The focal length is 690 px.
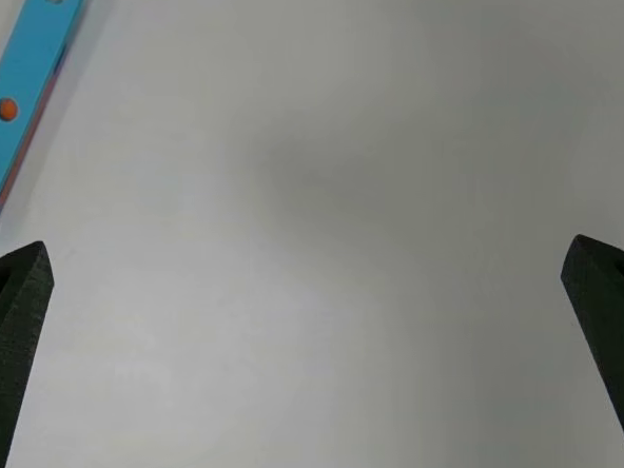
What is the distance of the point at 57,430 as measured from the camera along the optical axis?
0.286m

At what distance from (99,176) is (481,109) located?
6.25 inches

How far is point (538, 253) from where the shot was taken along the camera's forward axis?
0.291 m

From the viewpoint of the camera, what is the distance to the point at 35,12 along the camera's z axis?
0.879 feet

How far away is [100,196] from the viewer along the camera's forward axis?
284mm

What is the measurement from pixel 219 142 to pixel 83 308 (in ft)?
0.298

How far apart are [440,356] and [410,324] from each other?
0.019m

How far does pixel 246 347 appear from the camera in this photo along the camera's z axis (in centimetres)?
28.8

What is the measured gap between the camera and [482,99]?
28.9cm

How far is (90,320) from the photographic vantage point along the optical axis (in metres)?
0.285

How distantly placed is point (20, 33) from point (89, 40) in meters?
0.027

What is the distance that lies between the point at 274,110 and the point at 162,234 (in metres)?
0.069

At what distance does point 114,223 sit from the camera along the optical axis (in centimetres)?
28.4

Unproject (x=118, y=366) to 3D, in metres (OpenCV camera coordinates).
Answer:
(-0.084, 0.057, 0.286)

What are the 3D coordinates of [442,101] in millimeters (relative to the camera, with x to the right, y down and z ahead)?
(52, -53, 288)

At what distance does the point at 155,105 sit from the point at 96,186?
4.1 cm

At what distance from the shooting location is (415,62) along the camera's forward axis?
0.942 ft

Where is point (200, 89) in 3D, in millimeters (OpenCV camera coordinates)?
(-46, -59, 284)
